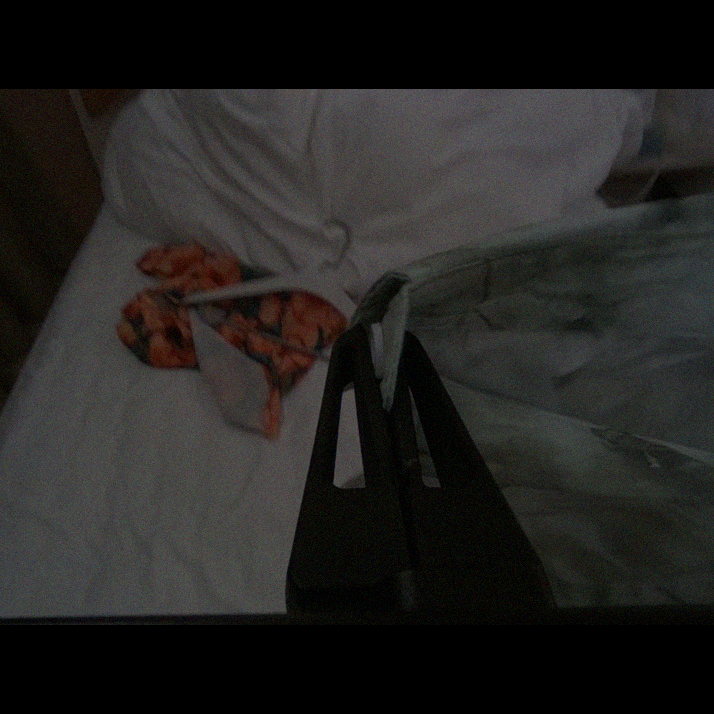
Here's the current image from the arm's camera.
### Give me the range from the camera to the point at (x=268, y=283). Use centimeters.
~82.6 cm

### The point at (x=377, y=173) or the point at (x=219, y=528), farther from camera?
the point at (x=377, y=173)

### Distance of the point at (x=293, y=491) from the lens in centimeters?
~63.8 cm

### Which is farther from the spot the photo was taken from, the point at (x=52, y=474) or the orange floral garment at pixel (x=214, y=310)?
the orange floral garment at pixel (x=214, y=310)

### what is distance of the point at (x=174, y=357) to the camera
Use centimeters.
~77.7 cm

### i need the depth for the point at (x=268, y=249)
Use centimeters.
~85.3 cm

